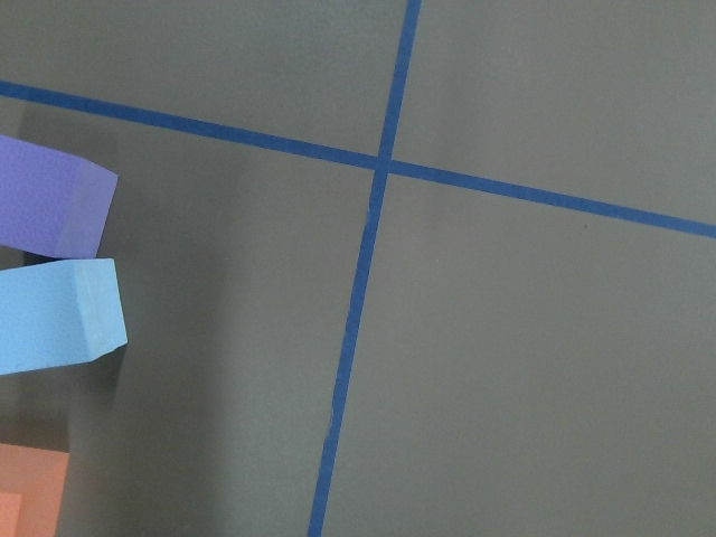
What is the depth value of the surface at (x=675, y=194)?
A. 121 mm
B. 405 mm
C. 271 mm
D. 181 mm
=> B
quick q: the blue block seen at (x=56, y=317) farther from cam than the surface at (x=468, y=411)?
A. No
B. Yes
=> A
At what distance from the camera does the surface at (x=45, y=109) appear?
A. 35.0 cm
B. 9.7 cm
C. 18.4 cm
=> A
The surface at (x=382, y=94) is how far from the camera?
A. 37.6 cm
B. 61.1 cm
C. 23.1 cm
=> A
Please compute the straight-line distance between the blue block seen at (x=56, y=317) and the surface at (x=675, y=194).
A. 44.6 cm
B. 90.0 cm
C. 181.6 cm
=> A
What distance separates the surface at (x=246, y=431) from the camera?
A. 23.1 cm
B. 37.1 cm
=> B
